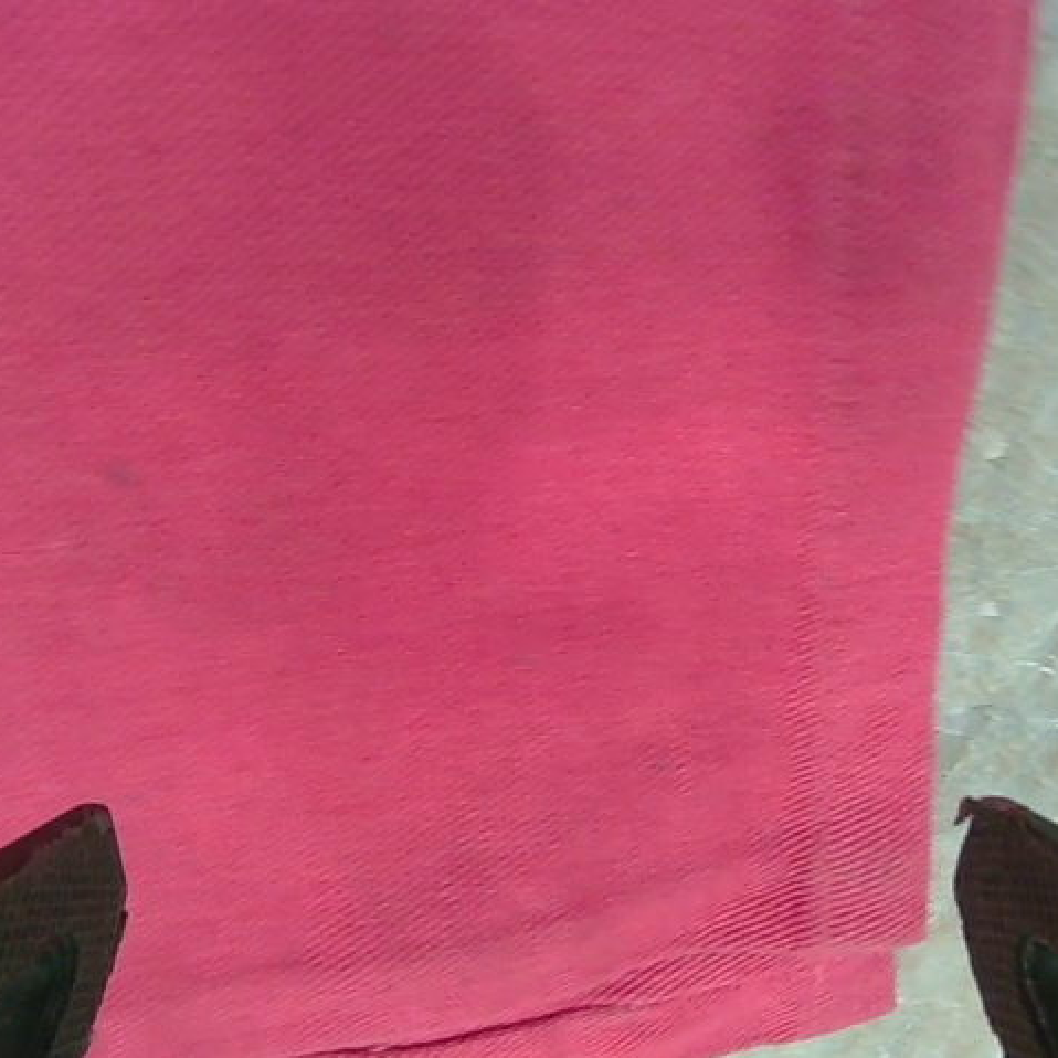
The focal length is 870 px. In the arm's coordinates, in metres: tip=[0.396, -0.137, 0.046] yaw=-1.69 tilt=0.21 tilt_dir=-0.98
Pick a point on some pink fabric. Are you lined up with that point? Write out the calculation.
Pink fabric: pixel (385, 431)
Spot straight below the gripper: (495, 680)
Error right in the picture ≈ -0.015 m
Error up in the picture ≈ 0.039 m
Picture right, in the arm's axes = (cos(yaw), sin(yaw)) = (cos(-1.69), sin(-1.69)) = (-0.119, -0.993)
Picture up, in the arm's axes = (-sin(yaw), cos(yaw)) = (0.993, -0.119)
Move = error right · picture right + error up · picture up = -0.015 · (-0.119, -0.993) + 0.039 · (0.993, -0.119) = (0.041, 0.010) m
New position = tip + move = (0.396, -0.137) + (0.041, 0.010) = (0.437, -0.127) m
Distance to move = √(0.041² + 0.010²) = 0.042 m
Lined up (within 0.02 m)? 0.042 ≥ 0.02, so no
